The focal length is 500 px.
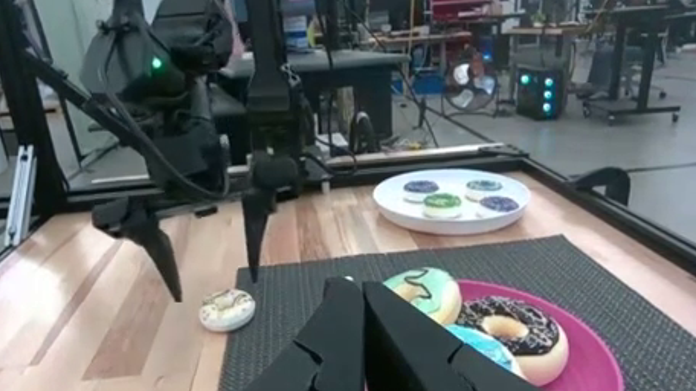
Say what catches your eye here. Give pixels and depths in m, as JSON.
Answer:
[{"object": "donut", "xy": [228, 310], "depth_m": 0.416}]

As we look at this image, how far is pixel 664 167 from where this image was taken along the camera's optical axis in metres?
3.08

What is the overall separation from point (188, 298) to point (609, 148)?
3.41 metres

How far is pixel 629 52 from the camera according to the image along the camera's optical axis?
3918mm

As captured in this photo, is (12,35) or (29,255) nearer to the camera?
(29,255)

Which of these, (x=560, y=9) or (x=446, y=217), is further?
(x=560, y=9)

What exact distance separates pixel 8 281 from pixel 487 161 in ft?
2.23

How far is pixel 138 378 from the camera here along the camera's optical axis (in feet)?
1.18

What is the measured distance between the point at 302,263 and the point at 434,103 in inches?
137.41

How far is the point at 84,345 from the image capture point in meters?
0.40

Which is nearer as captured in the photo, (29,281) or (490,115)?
(29,281)

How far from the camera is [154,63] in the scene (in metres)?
0.39

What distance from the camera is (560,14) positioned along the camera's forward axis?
12.536 feet

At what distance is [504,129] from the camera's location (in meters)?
3.91

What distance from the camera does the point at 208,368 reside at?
1.211ft

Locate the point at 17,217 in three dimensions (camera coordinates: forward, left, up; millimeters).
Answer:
(622, 435, -29)

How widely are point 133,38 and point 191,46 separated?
60mm

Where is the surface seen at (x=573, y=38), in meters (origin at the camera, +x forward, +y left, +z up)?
(3.879, -1.676, 1.167)
